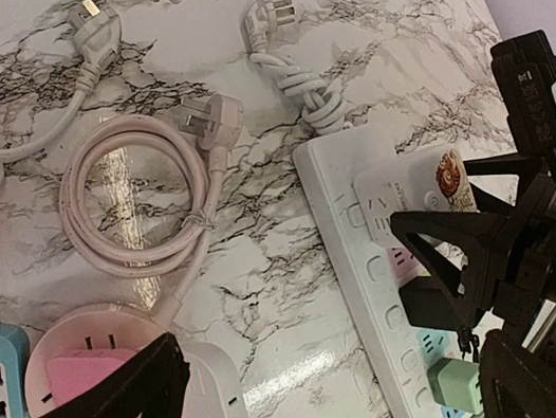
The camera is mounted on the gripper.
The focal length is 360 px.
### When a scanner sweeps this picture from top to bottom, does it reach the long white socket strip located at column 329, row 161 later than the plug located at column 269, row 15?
Yes.

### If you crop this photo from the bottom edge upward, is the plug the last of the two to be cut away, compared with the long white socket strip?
Yes.

